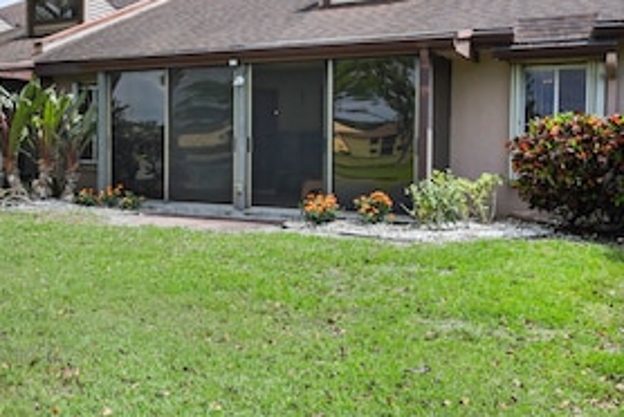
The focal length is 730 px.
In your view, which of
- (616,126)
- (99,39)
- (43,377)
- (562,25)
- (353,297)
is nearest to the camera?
(43,377)

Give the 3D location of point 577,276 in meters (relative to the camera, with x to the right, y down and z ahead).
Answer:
(2.49, 0.63, 7.35)

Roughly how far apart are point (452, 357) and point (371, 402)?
98 cm

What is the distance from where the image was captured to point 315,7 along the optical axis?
14579 mm

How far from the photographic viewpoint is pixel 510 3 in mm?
12830

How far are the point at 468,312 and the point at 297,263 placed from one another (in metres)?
2.41

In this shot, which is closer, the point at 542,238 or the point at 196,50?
the point at 542,238

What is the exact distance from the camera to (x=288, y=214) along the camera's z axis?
12389 millimetres

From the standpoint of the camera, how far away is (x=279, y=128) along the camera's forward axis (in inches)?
497

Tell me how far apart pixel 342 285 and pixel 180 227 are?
4.11 m

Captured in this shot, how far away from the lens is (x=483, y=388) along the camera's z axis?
4.62 m

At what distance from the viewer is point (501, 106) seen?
12.1 meters

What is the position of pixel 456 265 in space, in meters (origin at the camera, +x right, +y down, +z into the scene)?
(1.49, 0.59, 7.99)

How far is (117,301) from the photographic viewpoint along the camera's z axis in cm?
642

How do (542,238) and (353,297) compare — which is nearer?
(353,297)

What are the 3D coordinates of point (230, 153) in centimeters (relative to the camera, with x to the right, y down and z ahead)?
(-150, -100, 1306)

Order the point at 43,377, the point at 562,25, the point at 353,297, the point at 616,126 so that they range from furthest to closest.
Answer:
1. the point at 562,25
2. the point at 616,126
3. the point at 353,297
4. the point at 43,377

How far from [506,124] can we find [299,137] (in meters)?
3.32

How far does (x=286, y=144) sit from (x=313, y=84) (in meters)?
1.13

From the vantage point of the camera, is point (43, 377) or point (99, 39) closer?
point (43, 377)

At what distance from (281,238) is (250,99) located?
3.99 m

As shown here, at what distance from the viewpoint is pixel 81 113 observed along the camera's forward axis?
14.8 meters

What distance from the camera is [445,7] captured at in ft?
42.5
